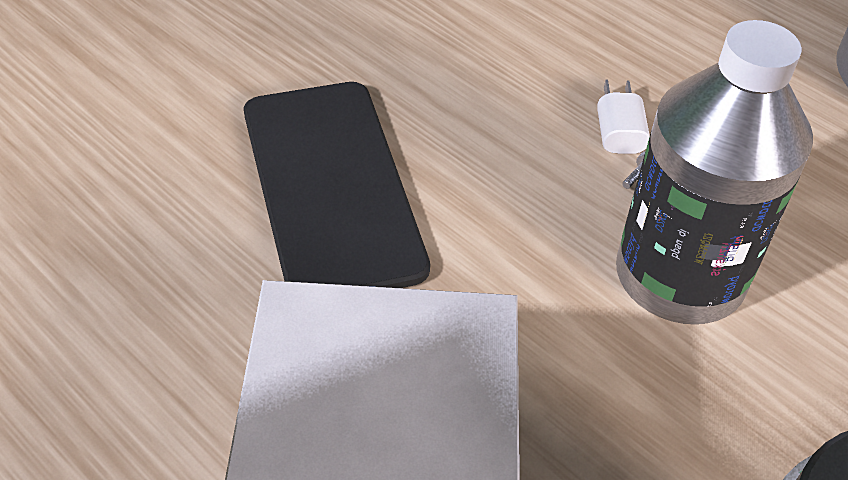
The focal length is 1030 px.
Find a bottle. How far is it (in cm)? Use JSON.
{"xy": [716, 179], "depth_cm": 43.4}
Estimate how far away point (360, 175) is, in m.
0.557
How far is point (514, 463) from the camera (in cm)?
36.2
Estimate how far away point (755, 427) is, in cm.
47.4
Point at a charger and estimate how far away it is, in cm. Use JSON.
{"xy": [622, 121], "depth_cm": 57.6}
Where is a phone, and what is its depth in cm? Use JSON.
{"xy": [334, 189], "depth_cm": 54.9}
